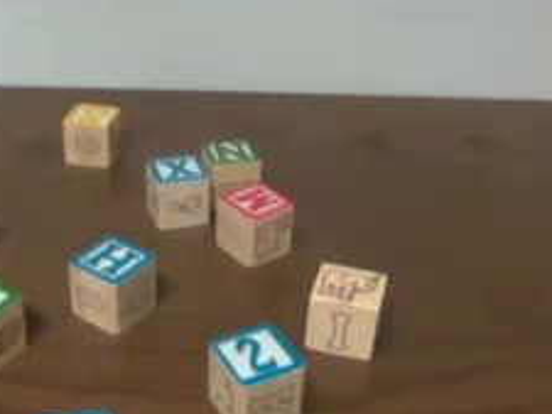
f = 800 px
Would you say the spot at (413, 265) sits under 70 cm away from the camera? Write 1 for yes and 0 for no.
1
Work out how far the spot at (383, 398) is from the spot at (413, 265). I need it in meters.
Roughly 0.102 m in a straight line.
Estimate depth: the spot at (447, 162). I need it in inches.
Around 21.2 in.
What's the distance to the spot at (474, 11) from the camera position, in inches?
About 23.4 in from the camera.
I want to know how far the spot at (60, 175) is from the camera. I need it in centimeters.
The spot at (60, 175) sits about 48.9 cm away.
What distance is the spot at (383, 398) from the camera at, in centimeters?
About 34.5 cm from the camera.
